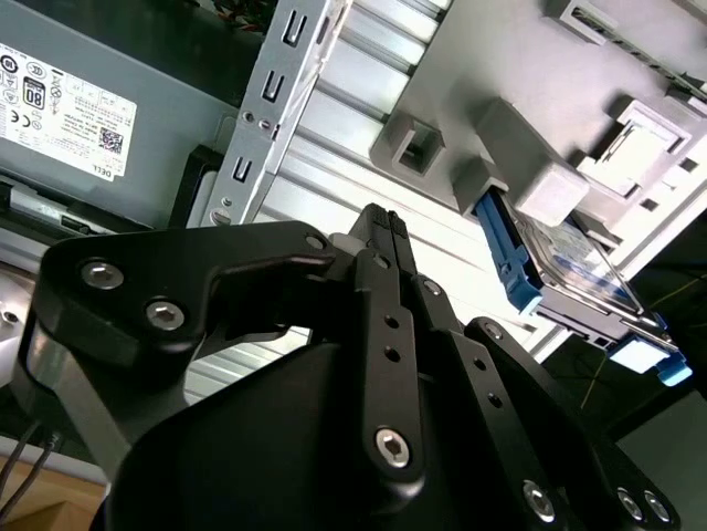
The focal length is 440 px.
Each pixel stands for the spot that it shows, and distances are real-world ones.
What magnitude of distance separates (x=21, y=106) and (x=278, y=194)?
8.24 inches

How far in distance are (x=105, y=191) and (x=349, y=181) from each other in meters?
0.20

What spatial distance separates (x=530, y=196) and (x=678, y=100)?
188 millimetres

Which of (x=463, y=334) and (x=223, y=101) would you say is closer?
(x=463, y=334)

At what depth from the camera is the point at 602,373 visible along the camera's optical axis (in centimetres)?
160.7

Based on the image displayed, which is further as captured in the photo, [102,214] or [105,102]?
[102,214]

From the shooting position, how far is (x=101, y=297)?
69 mm

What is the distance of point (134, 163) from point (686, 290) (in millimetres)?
1690

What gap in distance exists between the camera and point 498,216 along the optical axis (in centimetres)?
29.9

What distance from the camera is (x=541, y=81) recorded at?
317 millimetres

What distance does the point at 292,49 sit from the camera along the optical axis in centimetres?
15.9

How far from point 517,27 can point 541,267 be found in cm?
17.4

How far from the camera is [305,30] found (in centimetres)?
15.5

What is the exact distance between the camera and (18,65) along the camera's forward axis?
0.594ft

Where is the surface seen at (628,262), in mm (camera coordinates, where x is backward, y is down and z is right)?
(-404, -1, 258)

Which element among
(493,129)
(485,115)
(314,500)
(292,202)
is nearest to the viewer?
(314,500)

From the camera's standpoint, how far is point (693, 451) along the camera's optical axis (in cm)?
155.1

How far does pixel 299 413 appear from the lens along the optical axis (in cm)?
7.2

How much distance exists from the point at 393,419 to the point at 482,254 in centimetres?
36.0

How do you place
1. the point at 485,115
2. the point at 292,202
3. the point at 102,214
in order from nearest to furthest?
the point at 102,214 < the point at 485,115 < the point at 292,202

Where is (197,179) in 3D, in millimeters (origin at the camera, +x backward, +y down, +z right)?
(-193, -37, -69)

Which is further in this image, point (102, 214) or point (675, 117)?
point (675, 117)

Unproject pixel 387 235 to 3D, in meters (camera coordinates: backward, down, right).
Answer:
(-0.149, -0.010, 0.012)
